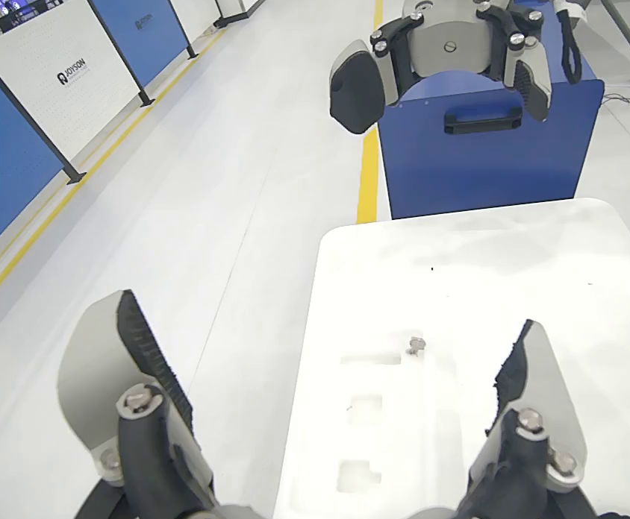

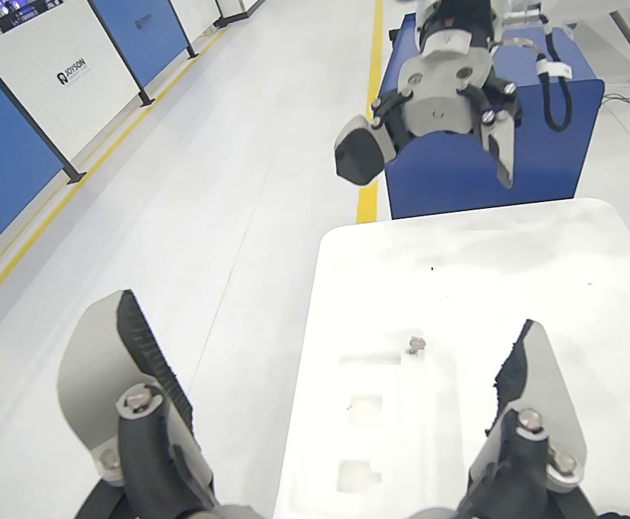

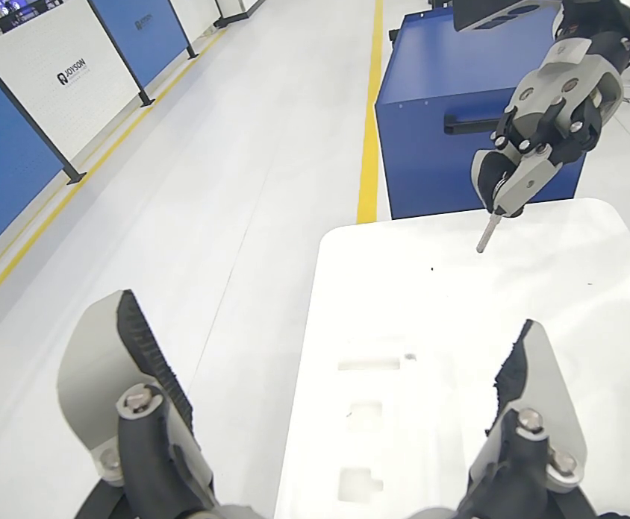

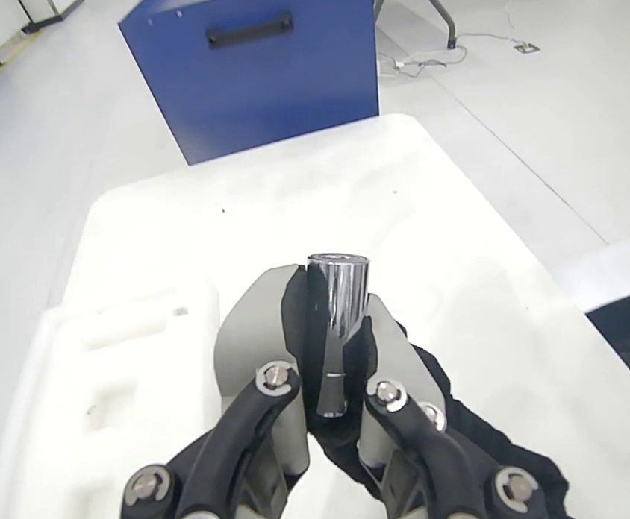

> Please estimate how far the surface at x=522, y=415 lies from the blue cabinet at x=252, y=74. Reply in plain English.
Straight line: 0.65 metres.
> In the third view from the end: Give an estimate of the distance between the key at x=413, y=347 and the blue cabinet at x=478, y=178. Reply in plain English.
Roughly 0.44 metres in a straight line.
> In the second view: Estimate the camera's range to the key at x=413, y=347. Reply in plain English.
0.53 metres from the camera.
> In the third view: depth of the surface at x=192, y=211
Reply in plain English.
I'd estimate 2.28 metres.
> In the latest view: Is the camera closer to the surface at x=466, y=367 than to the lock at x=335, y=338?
no
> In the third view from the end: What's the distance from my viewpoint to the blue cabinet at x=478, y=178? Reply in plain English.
The camera is 0.77 metres from the blue cabinet at x=478, y=178.
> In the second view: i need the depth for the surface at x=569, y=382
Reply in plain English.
It's roughly 0.46 metres from the lens.
